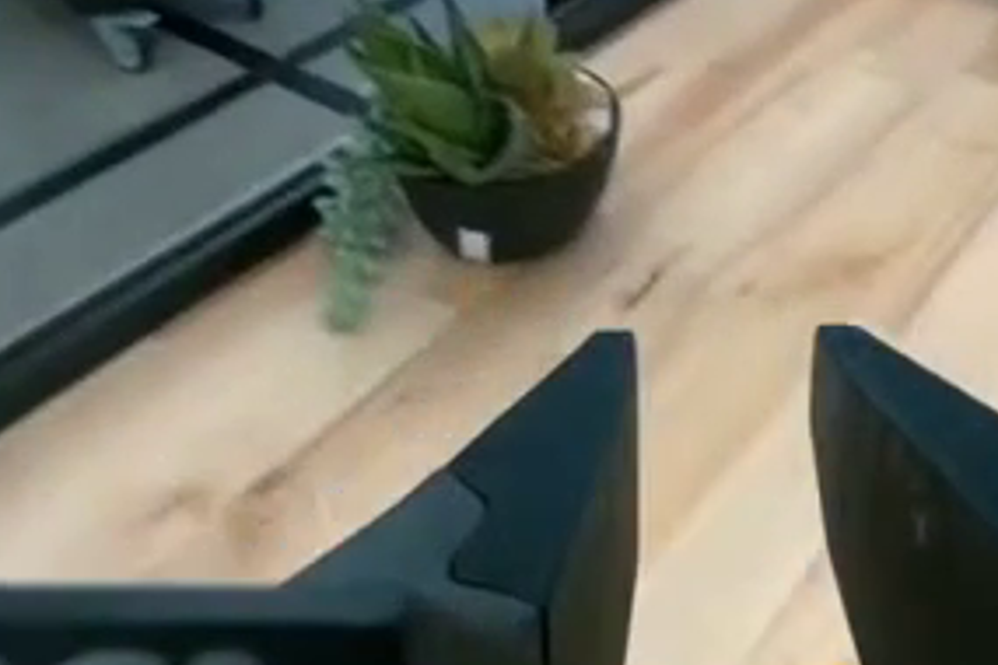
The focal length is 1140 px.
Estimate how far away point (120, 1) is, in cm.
232.0
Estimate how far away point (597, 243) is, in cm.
50.9
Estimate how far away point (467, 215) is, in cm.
46.4
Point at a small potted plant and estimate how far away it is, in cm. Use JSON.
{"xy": [477, 152], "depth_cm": 44.1}
